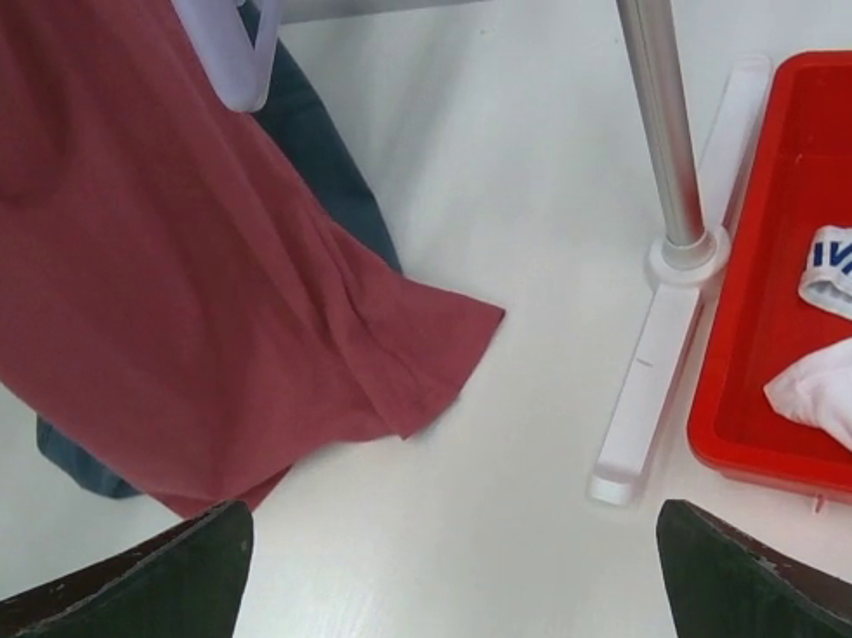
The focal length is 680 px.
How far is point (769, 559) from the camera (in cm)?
10.8
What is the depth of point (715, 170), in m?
0.498
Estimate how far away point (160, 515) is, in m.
0.553
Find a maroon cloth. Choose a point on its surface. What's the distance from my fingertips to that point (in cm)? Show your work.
Where the fingertips would meet: at (453, 514), depth: about 14.9 cm
Maroon cloth: at (125, 250), depth: about 39.9 cm
Ahead = object depth - fingertip depth = 39.9 - 14.9 = 25.0 cm
Right of the fingertips: about -20.0 cm
Down from the fingertips: about -12.2 cm
Total distance = sqrt(ahead^2 + right^2 + down^2) = sqrt(25.0^2 + (-20.0)^2 + (-12.2)^2) = 34.3 cm
